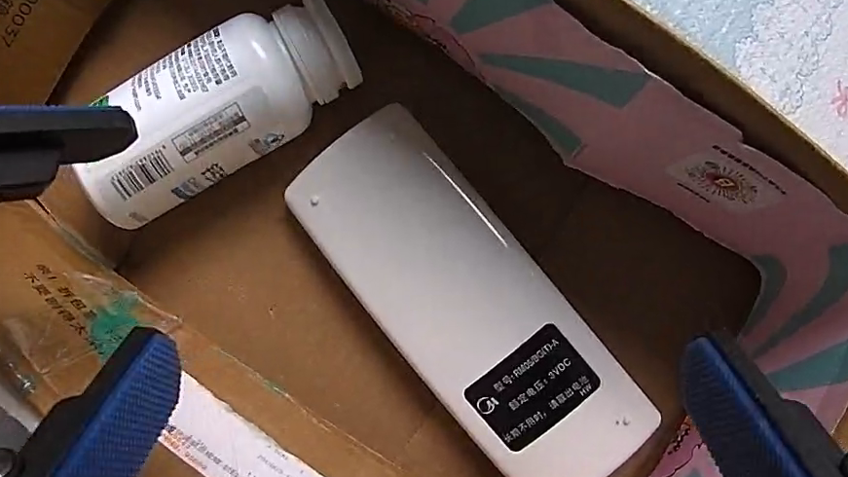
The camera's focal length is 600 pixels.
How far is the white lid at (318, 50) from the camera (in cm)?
21.3
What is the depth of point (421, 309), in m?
0.20
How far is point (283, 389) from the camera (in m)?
0.21
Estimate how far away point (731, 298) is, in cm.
20.8
